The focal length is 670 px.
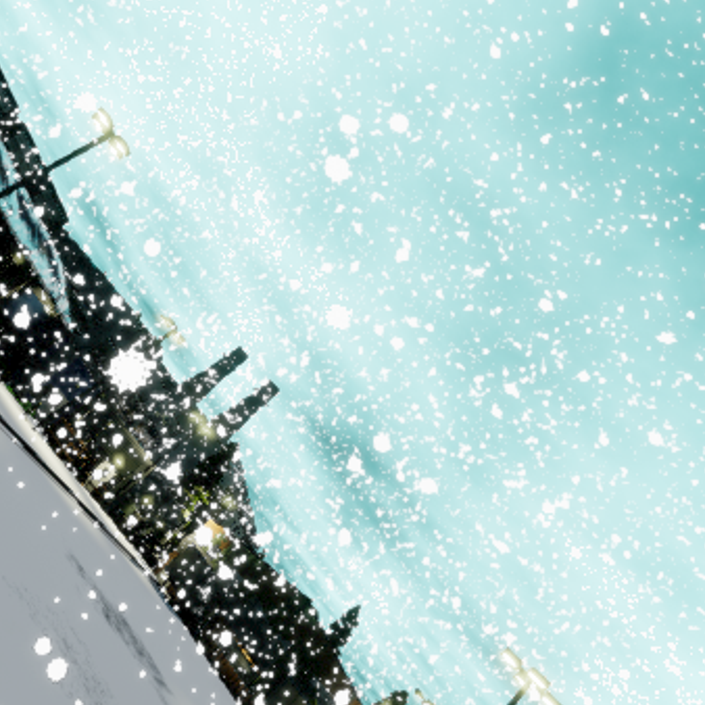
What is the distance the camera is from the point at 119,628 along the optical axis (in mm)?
22331

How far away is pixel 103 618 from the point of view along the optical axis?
20.4 m

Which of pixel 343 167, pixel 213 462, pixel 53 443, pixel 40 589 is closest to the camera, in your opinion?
pixel 343 167

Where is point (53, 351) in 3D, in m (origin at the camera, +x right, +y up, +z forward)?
(-22.42, 0.31, 48.12)

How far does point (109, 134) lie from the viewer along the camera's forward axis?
1012 inches

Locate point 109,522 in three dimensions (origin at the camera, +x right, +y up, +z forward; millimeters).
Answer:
(-17940, -11951, 49423)

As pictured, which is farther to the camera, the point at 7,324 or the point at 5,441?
the point at 7,324

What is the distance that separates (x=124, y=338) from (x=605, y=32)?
46.8 m

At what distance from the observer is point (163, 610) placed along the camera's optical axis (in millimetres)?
48118

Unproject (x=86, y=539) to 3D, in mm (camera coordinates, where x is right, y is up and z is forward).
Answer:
(-11988, -8048, 30219)

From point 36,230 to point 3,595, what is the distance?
126 ft

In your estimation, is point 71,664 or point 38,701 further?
point 71,664

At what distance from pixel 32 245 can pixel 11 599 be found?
3519 cm

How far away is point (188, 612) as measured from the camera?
211ft

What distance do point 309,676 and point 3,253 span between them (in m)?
49.7

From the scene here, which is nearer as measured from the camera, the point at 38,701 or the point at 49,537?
the point at 38,701

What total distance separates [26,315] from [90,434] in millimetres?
54631

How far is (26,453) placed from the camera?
95.0ft

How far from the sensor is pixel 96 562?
93.0 ft

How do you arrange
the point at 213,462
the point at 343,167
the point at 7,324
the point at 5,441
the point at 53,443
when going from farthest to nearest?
the point at 213,462, the point at 7,324, the point at 53,443, the point at 5,441, the point at 343,167

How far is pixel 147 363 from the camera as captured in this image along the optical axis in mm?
1459

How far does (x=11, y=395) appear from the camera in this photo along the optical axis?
41920 millimetres

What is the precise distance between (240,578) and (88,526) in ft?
123
